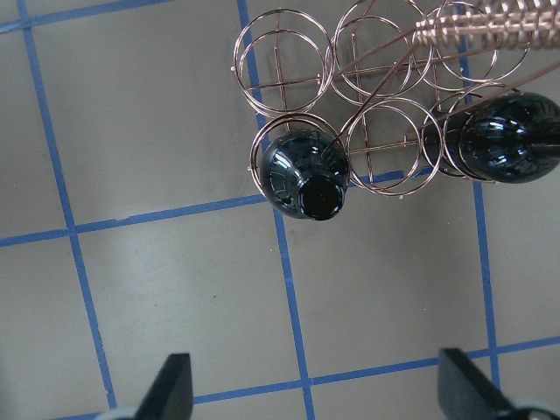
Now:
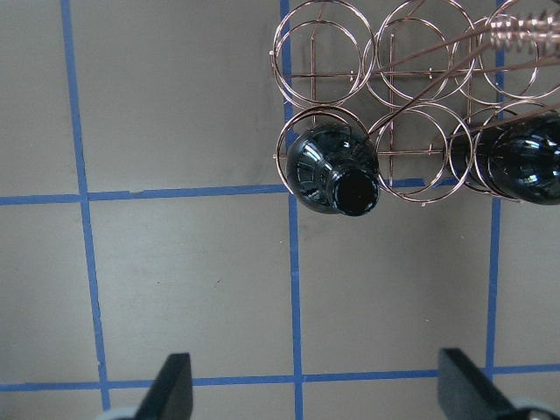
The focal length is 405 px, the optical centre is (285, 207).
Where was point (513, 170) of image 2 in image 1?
[482, 153]
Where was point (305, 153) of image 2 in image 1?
[276, 162]
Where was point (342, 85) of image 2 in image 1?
[311, 89]
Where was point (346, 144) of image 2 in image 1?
[314, 149]
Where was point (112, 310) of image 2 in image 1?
[113, 338]
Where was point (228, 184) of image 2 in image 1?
[212, 200]
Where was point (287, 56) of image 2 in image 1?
[253, 68]
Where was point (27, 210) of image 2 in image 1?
[18, 250]
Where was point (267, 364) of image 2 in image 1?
[273, 372]
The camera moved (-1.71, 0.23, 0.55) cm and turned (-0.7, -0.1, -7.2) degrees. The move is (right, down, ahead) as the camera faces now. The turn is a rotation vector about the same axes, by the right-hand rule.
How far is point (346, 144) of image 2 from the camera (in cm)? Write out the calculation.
In image 1: (314, 149)
Lens distortion: small
Without the rotation = (314, 149) rotated by (0.7, 0.1, 7.2) degrees = (322, 148)
Parallax in x = 322 - 346 = -24 px
Pixels from centre = 322 - 285 = 37 px
Depth = (focal length * move right - pixels from centre * move ahead) / parallax = (405 * (-1.71) - 37 * 0.55) / (-24) = (-692.55 - 20.35) / (-24) = -712.9 / (-24) = 29.7 cm
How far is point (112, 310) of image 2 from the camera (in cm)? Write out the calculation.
In image 1: (113, 338)
Lens distortion: small
Without the rotation = (113, 338) rotated by (0.7, 0.1, 7.2) degrees = (100, 310)
Parallax in x = 100 - 112 = -12 px
Pixels from centre = 100 - 285 = -185 px
Depth = (focal length * move right - pixels from centre * move ahead) / parallax = (405 * (-1.71) - (-185) * 0.55) / (-12) = (-692.55 - (-101.75)) / (-12) = -590.8 / (-12) = 49.2 cm
